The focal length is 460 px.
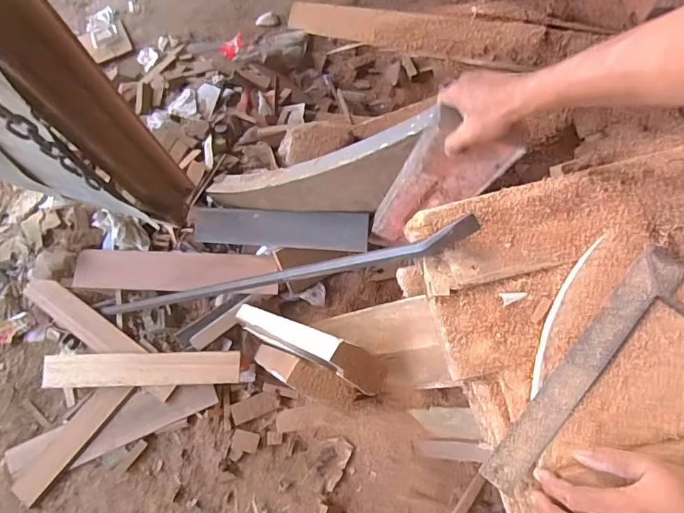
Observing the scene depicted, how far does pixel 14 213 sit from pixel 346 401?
1.050 meters

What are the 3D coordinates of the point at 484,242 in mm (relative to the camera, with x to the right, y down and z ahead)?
(169, -17, 537)

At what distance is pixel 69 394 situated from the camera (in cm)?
105.3

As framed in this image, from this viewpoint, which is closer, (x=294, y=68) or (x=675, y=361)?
(x=675, y=361)

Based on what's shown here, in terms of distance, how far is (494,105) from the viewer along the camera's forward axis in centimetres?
53.9

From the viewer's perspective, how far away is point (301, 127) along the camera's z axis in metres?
1.090

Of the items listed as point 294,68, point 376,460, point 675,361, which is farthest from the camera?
point 294,68

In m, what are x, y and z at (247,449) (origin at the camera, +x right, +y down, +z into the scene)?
(-0.212, 0.434, 1.026)

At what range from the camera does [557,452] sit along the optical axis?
46.0 centimetres

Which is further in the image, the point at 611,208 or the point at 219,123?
the point at 219,123

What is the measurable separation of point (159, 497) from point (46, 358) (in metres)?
0.402

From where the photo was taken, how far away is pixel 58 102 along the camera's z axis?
583mm

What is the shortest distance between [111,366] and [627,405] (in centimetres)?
99.6

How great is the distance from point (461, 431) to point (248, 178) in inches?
28.07

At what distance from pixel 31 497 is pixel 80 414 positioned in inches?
7.92

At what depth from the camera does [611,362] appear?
0.477m

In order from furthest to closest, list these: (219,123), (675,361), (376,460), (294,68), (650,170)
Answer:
1. (294,68)
2. (219,123)
3. (376,460)
4. (650,170)
5. (675,361)

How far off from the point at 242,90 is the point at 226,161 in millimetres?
227

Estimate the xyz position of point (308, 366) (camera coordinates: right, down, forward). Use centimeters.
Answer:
(-4.9, 16.3, 67.4)

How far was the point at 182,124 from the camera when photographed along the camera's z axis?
1.178 meters

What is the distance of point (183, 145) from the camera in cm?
116.3

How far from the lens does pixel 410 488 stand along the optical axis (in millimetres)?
995

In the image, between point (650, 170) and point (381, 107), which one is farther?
point (381, 107)
